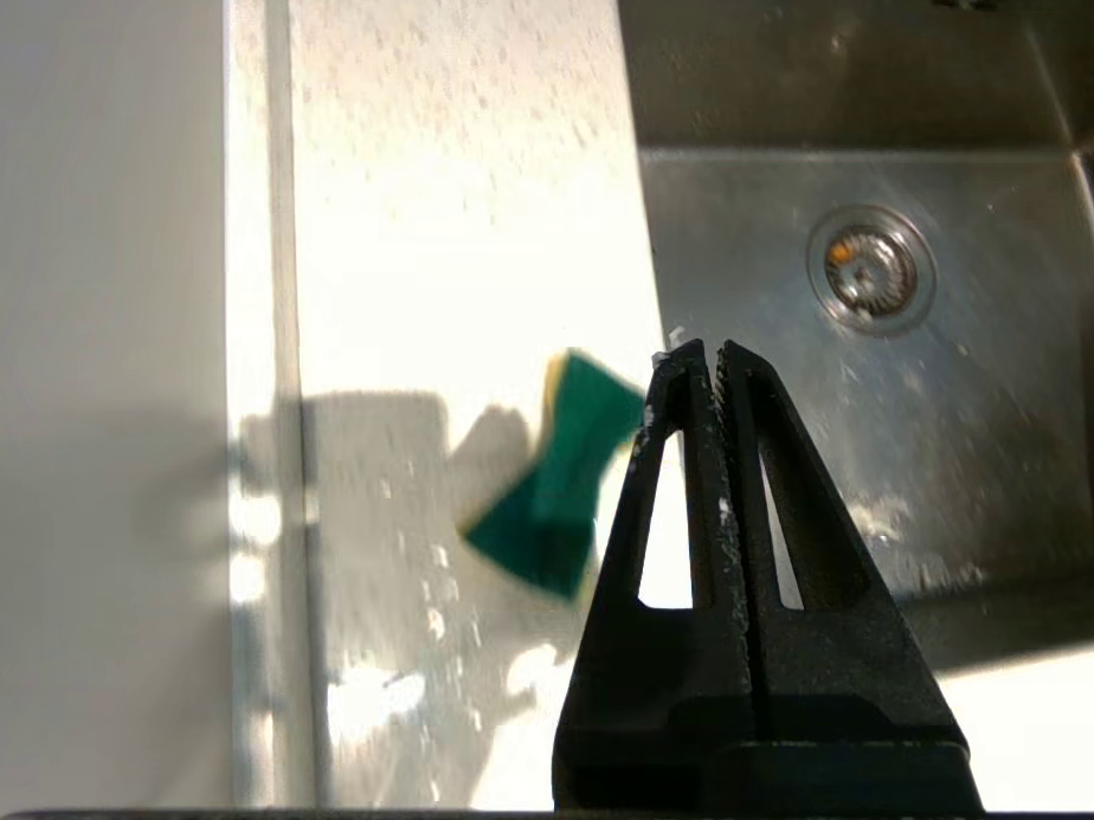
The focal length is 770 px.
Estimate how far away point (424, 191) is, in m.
0.336
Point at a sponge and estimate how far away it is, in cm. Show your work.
Pixel: (557, 489)
Edges: (514, 575), (618, 376)
Span in the image = sqrt((618 - 514)^2 + (575 - 376)^2) = 225 px
Real span ≈ 9.0 cm
Distance = focal length * real span / span in the image = 770 * 9.0 / 225 = 30.8 cm
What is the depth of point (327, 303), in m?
0.310
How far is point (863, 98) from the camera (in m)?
0.591
